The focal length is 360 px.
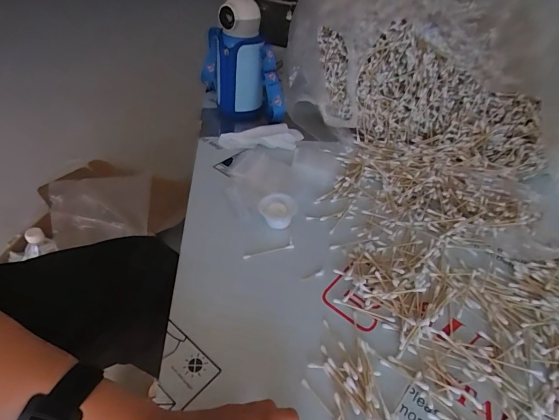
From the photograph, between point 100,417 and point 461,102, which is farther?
point 461,102

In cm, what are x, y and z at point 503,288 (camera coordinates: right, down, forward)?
(28.5, 10.0, 45.5)

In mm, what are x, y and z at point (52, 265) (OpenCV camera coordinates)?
(-251, 61, 396)

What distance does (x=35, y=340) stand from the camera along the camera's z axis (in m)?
0.263

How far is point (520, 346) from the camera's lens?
39.3cm

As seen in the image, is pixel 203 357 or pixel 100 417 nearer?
pixel 100 417

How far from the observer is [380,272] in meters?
0.447

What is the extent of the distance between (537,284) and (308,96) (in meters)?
0.426

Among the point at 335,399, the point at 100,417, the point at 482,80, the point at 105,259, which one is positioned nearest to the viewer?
the point at 100,417

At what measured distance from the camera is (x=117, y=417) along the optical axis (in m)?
0.250

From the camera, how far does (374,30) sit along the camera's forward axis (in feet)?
2.056

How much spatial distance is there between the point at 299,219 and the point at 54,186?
0.839 m

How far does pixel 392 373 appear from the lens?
0.367 m

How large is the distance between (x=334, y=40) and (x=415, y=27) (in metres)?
0.139

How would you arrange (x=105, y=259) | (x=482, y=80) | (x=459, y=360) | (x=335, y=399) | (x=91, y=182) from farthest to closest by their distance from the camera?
(x=91, y=182)
(x=482, y=80)
(x=105, y=259)
(x=459, y=360)
(x=335, y=399)

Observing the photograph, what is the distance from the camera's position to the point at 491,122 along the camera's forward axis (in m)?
0.661

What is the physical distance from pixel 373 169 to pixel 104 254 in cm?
42.4

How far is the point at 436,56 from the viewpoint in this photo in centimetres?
61.9

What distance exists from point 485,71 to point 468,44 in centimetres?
5.7

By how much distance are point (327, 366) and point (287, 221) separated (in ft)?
0.656

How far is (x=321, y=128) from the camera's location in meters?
0.712

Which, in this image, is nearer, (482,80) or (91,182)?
(482,80)

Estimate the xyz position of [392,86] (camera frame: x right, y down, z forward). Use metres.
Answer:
(0.208, -0.227, 0.661)
